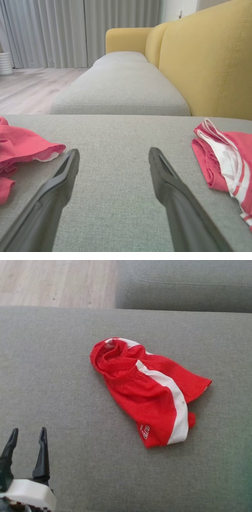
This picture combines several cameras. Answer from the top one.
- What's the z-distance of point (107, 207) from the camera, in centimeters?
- 19 cm
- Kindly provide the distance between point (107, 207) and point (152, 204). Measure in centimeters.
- 5 cm
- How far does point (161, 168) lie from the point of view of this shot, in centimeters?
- 9 cm
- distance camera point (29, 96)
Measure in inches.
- 74 in
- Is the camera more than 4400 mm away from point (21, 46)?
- no
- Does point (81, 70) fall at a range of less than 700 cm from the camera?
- yes
